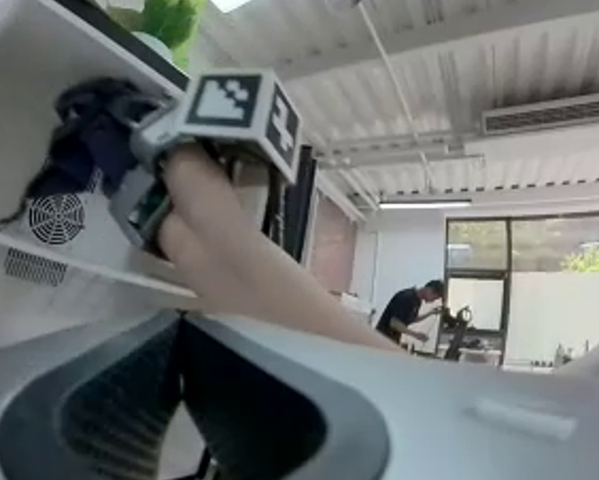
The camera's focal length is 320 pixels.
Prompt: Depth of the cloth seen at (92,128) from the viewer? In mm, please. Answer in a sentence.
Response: The cloth seen at (92,128) is at a depth of 245 mm.

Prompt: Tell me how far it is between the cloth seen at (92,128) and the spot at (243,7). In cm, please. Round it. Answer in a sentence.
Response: A string stretched from the cloth seen at (92,128) to the spot at (243,7) would measure 227 cm.

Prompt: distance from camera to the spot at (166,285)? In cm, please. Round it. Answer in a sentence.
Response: In camera coordinates, the spot at (166,285) has a depth of 35 cm.

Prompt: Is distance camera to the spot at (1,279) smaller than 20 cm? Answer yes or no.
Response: no

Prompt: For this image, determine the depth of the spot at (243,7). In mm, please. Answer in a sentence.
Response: In camera coordinates, the spot at (243,7) has a depth of 1910 mm.

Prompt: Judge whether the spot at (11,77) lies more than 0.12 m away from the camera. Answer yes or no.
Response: yes

